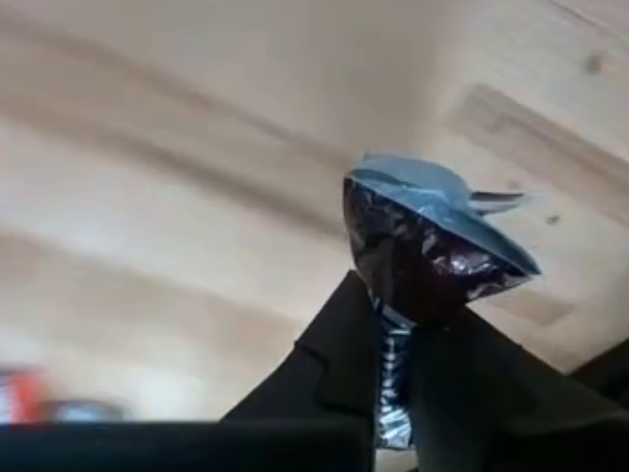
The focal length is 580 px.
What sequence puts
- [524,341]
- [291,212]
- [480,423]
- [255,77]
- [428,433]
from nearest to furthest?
[480,423] → [428,433] → [255,77] → [291,212] → [524,341]

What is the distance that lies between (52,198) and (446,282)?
9.1cm

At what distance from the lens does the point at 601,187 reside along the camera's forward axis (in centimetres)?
12.4

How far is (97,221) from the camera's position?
137 mm

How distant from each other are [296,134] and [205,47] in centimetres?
2.5

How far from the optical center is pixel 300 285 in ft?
0.499

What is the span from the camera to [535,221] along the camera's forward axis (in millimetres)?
132

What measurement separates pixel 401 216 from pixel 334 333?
0.070ft

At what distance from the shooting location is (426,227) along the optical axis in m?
0.087

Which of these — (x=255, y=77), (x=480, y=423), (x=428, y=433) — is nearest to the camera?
(x=480, y=423)

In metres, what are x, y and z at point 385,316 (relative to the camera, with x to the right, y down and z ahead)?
(0.011, 0.012, 0.089)

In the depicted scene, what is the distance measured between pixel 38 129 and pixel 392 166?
0.072 meters

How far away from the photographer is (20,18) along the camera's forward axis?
10.0cm

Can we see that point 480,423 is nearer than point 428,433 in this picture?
Yes

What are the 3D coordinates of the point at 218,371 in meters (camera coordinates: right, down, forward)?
(-0.030, 0.042, 0.185)

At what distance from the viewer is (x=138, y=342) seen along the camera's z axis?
6.86 inches

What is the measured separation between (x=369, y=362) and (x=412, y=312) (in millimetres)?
18

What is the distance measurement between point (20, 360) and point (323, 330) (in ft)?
0.454

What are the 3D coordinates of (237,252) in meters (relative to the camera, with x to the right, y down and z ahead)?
(-0.018, 0.004, 0.143)

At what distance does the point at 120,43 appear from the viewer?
0.103 metres

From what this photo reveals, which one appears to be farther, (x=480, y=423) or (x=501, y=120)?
(x=501, y=120)

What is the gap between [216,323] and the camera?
0.543 feet

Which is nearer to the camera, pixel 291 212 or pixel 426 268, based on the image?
pixel 426 268
